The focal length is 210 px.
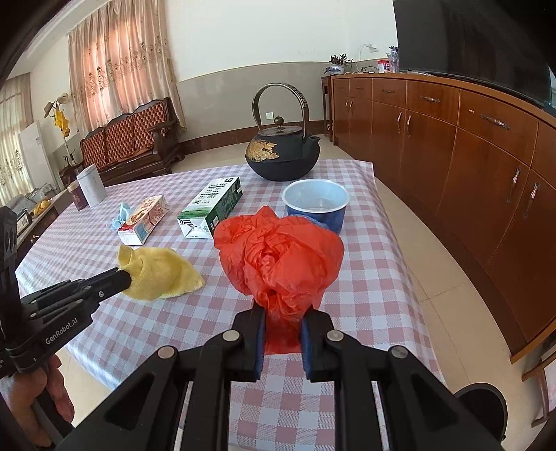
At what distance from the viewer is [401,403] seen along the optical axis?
42 mm

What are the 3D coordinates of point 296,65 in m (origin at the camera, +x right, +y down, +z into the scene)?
(0.184, -1.996, 1.836)

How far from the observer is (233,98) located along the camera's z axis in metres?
2.039

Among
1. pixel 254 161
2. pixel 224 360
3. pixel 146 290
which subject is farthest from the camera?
pixel 254 161

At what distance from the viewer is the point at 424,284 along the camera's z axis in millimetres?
684

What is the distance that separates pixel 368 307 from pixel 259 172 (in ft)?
1.016

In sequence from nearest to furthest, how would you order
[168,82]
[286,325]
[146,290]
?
[286,325]
[146,290]
[168,82]

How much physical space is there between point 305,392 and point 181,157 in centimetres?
266.8

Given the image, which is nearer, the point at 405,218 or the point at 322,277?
the point at 322,277

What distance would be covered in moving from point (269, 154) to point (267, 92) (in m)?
2.304

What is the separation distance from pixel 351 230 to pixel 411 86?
1.049 m

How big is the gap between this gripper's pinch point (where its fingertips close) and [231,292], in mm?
103

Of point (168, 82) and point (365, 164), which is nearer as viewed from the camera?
point (365, 164)

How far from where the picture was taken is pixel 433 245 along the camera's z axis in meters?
0.832

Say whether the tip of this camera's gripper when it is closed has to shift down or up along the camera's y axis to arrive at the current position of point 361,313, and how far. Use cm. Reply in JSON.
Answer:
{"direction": "down", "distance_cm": 3.2}

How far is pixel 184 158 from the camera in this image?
2.293 m

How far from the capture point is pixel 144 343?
168mm

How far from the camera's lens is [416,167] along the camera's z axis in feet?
2.979

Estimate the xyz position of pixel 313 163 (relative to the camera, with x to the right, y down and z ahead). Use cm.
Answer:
(6.2, -14.2, 38.2)

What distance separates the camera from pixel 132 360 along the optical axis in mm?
151

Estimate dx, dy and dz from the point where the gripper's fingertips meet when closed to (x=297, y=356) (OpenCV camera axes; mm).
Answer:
(13, 60, 27)

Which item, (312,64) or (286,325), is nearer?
(286,325)

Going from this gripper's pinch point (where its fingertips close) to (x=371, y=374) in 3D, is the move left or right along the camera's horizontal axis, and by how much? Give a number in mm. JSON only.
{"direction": "right", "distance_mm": 33}

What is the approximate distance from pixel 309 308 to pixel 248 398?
0.338 ft

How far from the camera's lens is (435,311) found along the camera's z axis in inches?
23.14

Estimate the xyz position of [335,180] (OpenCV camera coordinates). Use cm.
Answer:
(10.4, -11.1, 38.6)

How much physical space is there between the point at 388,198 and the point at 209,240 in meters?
1.183
